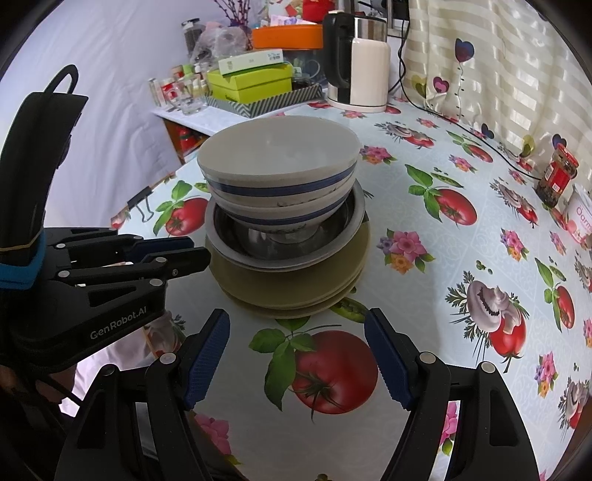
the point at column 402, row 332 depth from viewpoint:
165mm
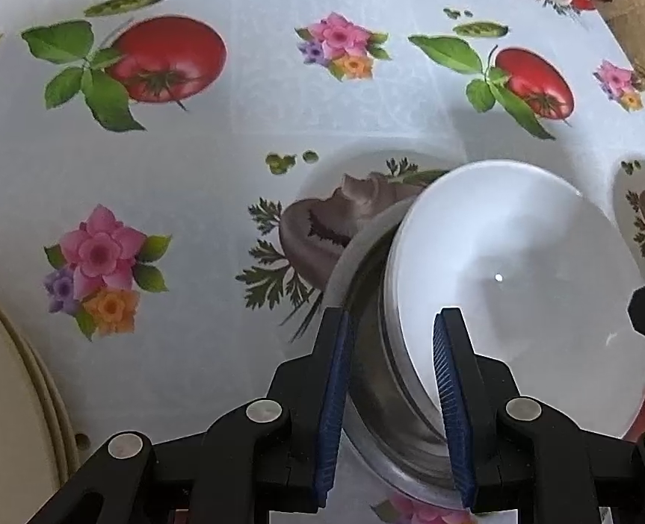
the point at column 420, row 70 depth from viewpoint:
257mm
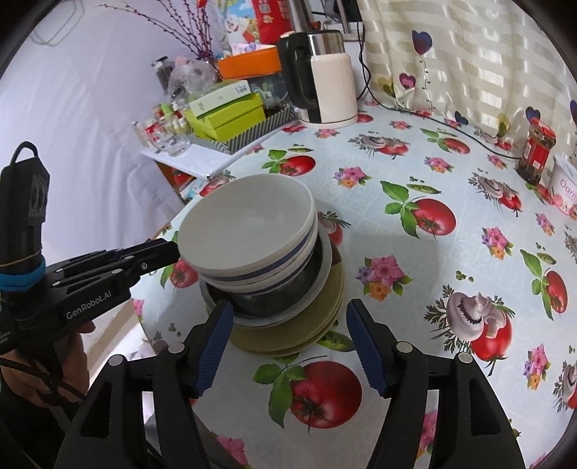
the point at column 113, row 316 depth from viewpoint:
1012mm
